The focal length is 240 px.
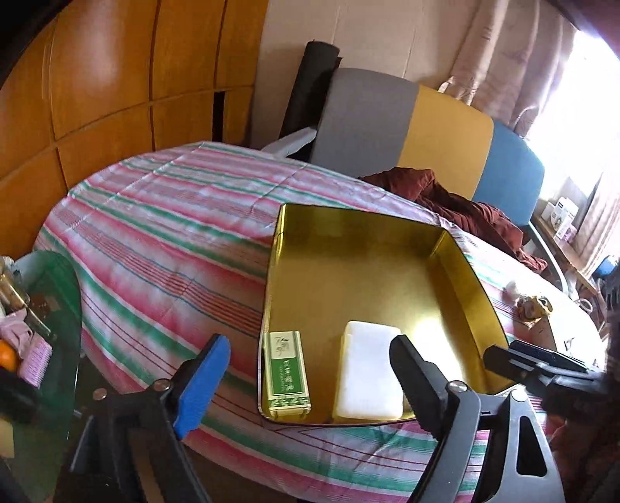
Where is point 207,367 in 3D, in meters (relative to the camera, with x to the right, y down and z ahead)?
(-0.042, 0.040, 0.087)

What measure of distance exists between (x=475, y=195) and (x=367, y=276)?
92.0 cm

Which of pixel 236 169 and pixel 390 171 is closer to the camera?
pixel 236 169

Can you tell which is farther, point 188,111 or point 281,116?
point 281,116

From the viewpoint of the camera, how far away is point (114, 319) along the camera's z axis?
208 mm

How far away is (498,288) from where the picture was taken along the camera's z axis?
0.359 meters

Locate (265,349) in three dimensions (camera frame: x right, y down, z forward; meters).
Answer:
(-0.036, 0.067, 0.192)

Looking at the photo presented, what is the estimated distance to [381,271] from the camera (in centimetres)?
33.2

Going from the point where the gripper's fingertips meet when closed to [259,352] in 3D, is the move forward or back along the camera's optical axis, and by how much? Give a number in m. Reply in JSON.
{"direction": "forward", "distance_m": 0.040}

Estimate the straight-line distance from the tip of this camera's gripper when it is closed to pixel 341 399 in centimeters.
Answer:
9.2

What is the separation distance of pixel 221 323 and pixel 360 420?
169 millimetres

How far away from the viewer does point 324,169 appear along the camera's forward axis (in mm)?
560

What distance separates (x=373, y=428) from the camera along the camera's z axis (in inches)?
7.06

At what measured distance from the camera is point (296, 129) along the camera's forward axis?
101.0 centimetres

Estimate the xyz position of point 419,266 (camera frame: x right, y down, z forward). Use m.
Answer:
(0.179, -0.008, 0.354)

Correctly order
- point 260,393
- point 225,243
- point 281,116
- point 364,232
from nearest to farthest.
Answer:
point 260,393
point 225,243
point 364,232
point 281,116

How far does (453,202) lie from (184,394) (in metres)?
0.745

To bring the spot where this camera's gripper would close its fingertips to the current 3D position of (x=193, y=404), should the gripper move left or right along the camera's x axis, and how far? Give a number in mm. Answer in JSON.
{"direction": "left", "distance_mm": 42}

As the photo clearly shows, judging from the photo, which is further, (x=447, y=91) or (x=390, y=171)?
(x=447, y=91)

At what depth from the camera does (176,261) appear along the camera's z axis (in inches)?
11.39

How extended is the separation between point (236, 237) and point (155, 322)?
0.173m

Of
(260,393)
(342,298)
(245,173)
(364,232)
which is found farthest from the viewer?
(245,173)

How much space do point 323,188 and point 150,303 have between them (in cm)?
39.5

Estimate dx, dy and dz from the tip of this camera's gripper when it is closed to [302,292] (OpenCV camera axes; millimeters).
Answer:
(-8, -9, 155)

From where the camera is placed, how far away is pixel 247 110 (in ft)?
3.687

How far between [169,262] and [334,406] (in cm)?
26.9

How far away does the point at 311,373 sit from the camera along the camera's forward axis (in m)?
0.217
